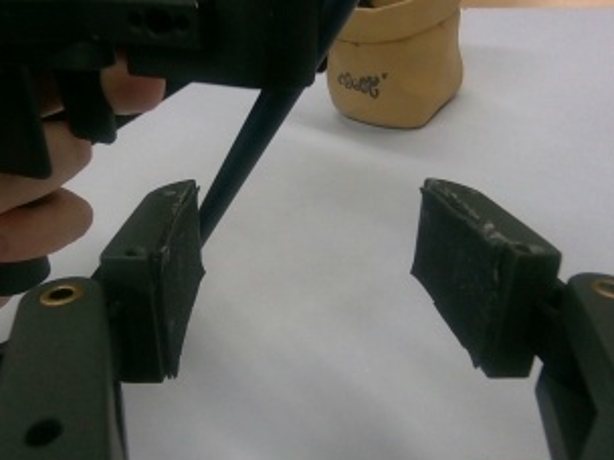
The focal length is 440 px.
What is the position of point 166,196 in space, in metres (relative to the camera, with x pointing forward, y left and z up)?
(0.094, 0.031, 0.007)

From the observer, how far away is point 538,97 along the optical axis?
0.871 feet

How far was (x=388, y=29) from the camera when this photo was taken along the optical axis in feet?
0.767

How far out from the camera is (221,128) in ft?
1.148

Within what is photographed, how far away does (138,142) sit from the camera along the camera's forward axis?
14.71 inches

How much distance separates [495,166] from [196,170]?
0.635ft

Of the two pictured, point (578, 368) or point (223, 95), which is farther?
point (223, 95)

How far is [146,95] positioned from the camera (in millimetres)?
125

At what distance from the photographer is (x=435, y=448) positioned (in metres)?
0.144

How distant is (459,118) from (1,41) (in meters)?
0.249

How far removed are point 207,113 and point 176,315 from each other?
12.67 inches

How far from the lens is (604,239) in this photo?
185 millimetres

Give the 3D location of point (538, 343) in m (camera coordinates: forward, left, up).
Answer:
(0.081, -0.041, -0.020)

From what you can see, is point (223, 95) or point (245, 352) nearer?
point (245, 352)

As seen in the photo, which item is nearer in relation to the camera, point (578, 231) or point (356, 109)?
point (578, 231)

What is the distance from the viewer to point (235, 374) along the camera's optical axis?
183 millimetres

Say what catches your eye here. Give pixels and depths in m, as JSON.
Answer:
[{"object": "dark handle", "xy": [255, 148], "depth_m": 0.101}, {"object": "tan cup", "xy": [396, 53], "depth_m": 0.244}]

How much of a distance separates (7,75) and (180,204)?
5.0cm
